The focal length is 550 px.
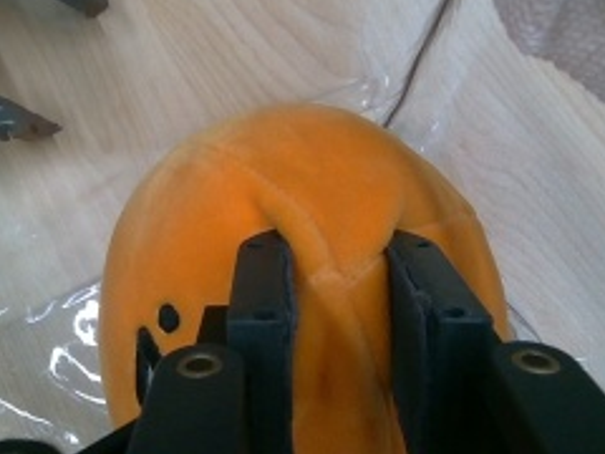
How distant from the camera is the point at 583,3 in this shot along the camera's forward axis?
9.5 centimetres

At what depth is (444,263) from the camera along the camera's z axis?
0.301 ft

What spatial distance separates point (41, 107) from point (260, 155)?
0.196 m

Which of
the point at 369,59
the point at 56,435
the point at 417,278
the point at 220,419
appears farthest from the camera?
the point at 369,59

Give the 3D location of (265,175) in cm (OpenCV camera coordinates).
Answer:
(-0.7, -1.0, 10.9)

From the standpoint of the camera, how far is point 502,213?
0.254 metres

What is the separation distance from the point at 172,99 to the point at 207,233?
0.172 m

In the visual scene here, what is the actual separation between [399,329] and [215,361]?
32 millimetres

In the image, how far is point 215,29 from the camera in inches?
10.72

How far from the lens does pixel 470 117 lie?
0.262m

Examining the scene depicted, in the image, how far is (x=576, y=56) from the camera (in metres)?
0.104

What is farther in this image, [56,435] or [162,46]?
[162,46]

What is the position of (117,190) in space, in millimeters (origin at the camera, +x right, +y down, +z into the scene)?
(-88, -17, 258)

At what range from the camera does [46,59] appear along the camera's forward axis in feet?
0.888

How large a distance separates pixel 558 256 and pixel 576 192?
31mm

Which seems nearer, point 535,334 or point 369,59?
point 535,334

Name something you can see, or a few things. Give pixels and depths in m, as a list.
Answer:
- plush toy [308,165]: 0.113 m

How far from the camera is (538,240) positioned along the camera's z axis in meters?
0.251
